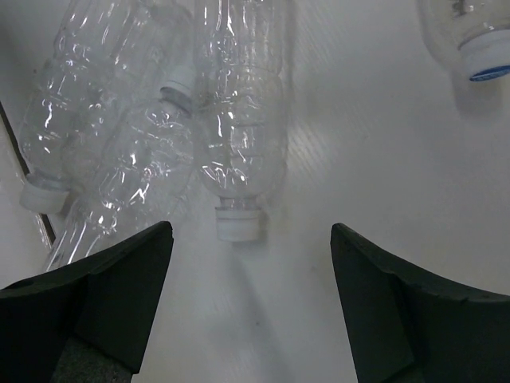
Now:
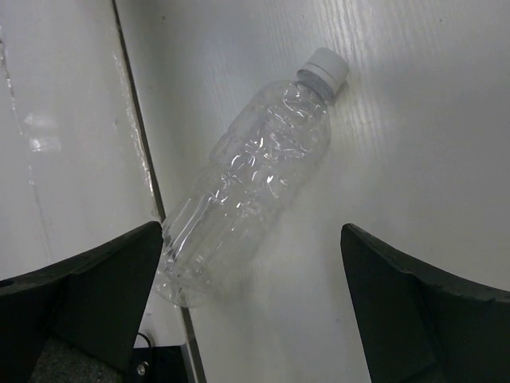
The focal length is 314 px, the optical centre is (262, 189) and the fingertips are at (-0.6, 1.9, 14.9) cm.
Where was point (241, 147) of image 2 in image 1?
[112, 166]
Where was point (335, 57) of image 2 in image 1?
[189, 70]
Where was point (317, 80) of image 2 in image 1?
[179, 94]
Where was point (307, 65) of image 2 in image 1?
[167, 83]
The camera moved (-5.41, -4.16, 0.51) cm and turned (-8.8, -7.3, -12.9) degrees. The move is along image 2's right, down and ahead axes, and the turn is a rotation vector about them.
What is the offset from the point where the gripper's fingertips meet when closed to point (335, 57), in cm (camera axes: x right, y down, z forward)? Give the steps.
Match in image 1: (189, 70)
Lens distortion: small
Corrected for the turn = (189, 70) rotated by (8.8, 7.3, 12.9) degrees = (261, 4)
Shift in x = 261 - 335 = -74 px
Pixels from centre = 261 - 262 = -1 px
Depth = (focal length * move right - pixels from centre * move ahead) / shift = (314 * (-5.41) - (-1) * 0.51) / (-74) = (-1698.74 - (-0.51)) / (-74) = -1698.23 / (-74) = 22.9 cm
Right of the camera = (x - centre x) * depth / focal length = (335 - 262) * 22.9 / 314 = 5.3 cm
Down from the camera = (y - centre y) * depth / focal length = (57 - 189) * 22.9 / 314 = -9.6 cm
Offset = (right, down, depth) - fingertips = (5.3, -9.6, 22.9) - (-0.6, 1.9, 14.9) = (5.9, -11.5, 8.0) cm
Would closing now pinch that exact spot? no
